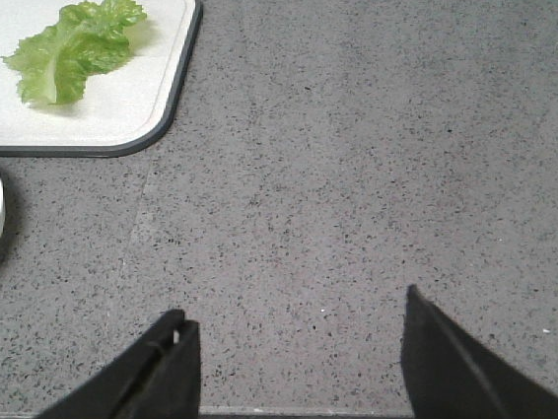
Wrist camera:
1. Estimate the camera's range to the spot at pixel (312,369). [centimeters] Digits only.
27.8
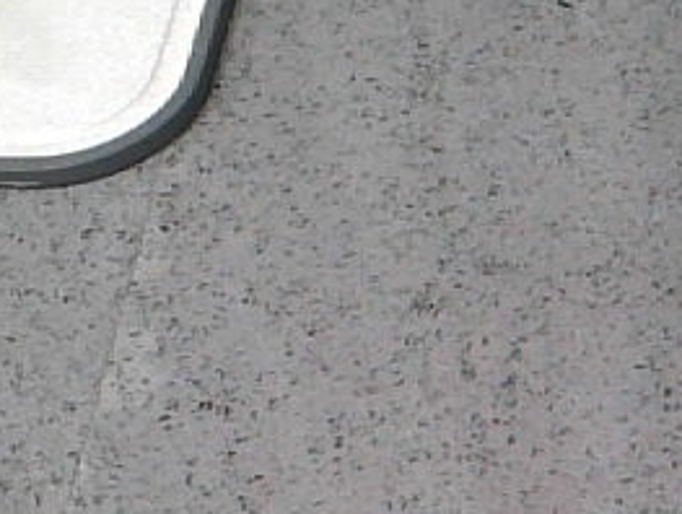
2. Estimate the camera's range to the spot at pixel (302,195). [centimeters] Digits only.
38.6
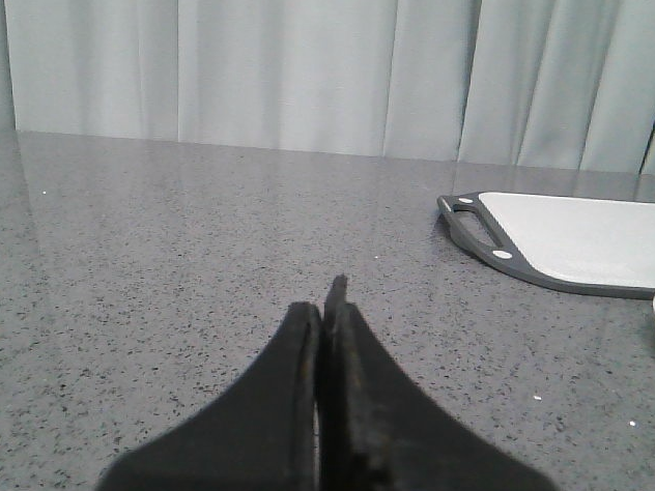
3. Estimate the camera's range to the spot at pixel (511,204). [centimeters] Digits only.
56.4
